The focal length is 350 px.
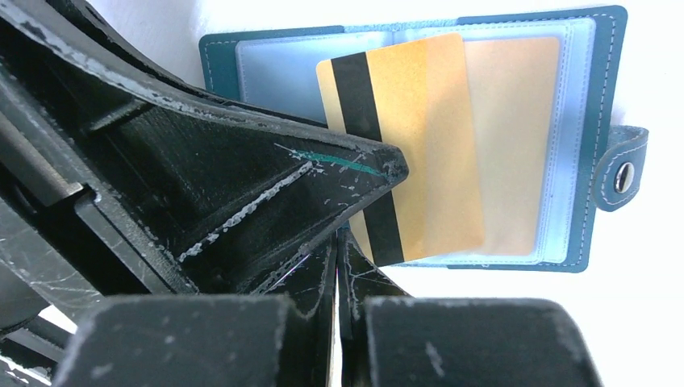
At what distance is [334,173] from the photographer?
4.49 inches

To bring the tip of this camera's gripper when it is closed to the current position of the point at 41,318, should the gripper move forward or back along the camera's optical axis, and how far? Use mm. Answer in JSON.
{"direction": "forward", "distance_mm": 56}

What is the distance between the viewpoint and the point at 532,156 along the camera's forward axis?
0.446 feet

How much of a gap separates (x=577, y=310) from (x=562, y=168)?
0.235ft

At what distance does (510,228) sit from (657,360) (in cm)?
9.8

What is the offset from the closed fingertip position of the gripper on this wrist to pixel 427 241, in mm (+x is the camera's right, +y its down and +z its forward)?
(39, 3, 0)

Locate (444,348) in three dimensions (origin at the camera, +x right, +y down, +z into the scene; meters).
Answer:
(0.009, 0.014, 0.031)

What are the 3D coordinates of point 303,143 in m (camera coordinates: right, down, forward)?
(-0.011, -0.016, 0.107)

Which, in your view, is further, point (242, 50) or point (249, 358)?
point (242, 50)

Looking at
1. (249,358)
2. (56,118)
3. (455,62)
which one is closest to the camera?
(249,358)

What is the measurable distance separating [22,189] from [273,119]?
0.198 ft

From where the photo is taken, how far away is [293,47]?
0.14 m

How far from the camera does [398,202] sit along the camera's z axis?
0.14 metres

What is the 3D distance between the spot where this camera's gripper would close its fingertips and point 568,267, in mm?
104

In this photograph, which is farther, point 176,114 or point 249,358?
point 176,114

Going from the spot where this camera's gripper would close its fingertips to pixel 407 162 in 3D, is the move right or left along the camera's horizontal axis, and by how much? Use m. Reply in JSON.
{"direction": "right", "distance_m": 0.028}

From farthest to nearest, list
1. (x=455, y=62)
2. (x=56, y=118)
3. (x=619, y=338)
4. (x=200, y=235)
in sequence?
(x=619, y=338) → (x=455, y=62) → (x=200, y=235) → (x=56, y=118)

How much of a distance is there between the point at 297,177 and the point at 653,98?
0.458 feet

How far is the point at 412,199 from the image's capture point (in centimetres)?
14.3

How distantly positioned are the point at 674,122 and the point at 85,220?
0.655ft

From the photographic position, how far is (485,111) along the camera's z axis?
131 millimetres

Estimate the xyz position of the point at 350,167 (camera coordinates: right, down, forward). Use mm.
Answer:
(3, -9, 115)

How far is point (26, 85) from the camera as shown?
0.230 feet

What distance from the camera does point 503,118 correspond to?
0.13 metres

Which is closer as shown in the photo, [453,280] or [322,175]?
[322,175]

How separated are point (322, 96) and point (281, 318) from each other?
0.372 ft

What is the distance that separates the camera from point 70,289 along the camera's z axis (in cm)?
8.2
